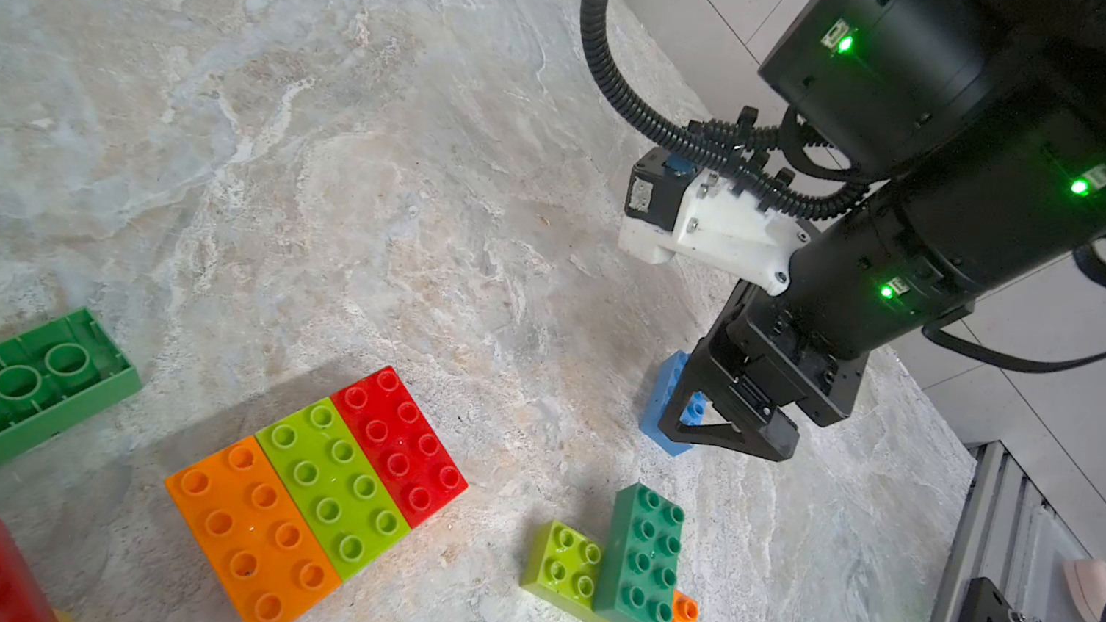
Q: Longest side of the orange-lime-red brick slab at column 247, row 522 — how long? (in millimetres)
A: 62
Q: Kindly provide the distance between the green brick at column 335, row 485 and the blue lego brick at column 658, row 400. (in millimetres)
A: 211
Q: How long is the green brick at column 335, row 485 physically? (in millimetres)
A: 62
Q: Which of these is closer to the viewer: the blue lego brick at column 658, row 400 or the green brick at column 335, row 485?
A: green brick
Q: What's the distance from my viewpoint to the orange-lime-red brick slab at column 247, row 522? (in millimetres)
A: 175
